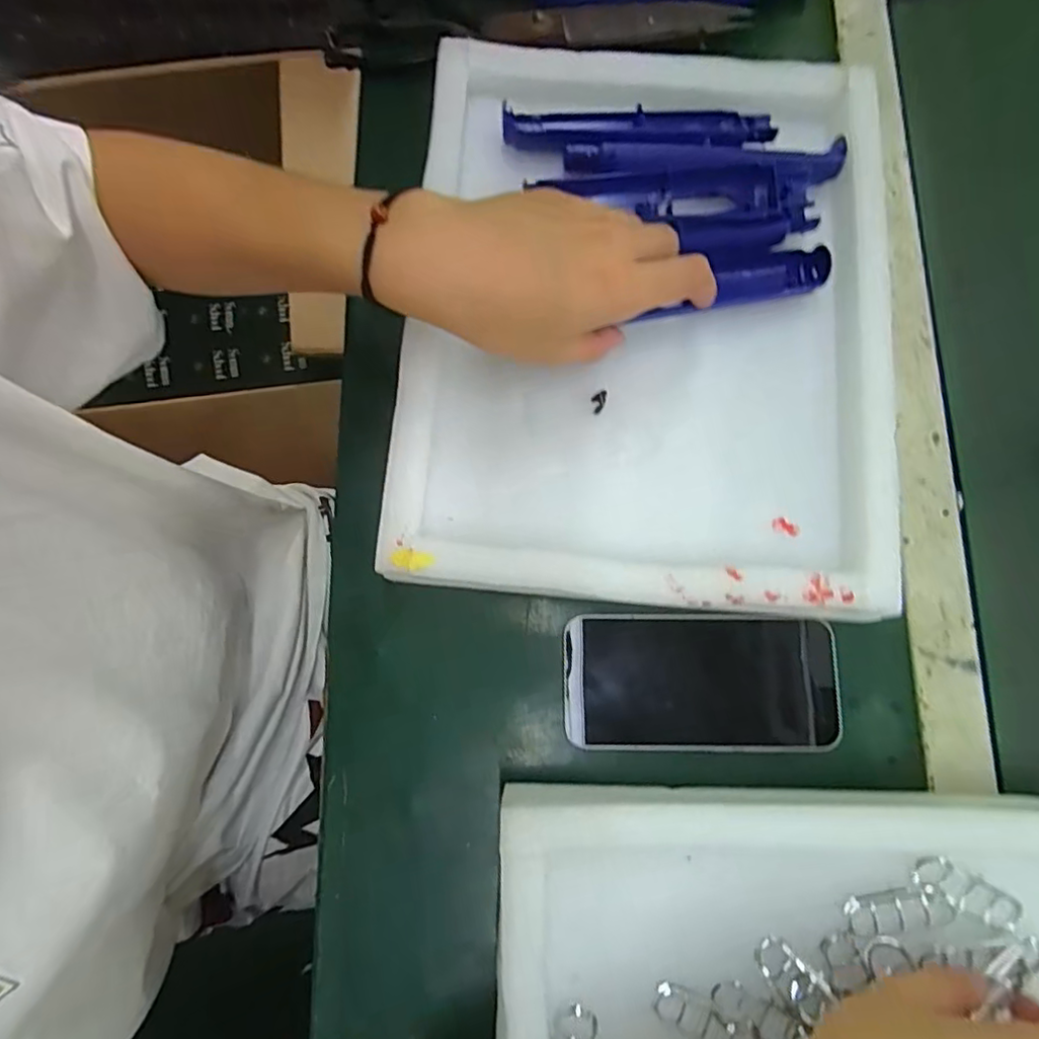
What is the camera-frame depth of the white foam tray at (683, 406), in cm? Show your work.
Edges: (636, 54), (636, 604)
Actual size across the line of sight ~ 34.0 cm
Size in pixels = 604 - 54 = 550 px
Focal length ~ 610 px
Distance = focal length * actual size / size in pixels = 610 * 34.0 / 550 = 37.7 cm
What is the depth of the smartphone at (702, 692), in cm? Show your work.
Edges: (564, 683), (838, 683)
Actual size across the line of sight ~ 16.0 cm
Size in pixels = 838 - 564 = 274 px
Distance = focal length * actual size / size in pixels = 610 * 16.0 / 274 = 35.6 cm
